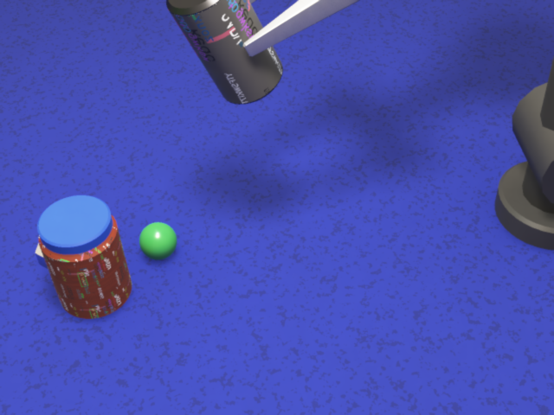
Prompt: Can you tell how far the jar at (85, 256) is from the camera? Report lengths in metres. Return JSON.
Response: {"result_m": 0.755}

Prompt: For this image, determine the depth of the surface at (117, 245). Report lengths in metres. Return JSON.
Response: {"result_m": 0.785}

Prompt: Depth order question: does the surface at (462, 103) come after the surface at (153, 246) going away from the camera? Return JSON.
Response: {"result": true}

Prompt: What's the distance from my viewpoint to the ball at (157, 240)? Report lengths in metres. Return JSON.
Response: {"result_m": 0.853}

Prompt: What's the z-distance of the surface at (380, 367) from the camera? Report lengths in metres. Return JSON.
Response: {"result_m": 0.769}

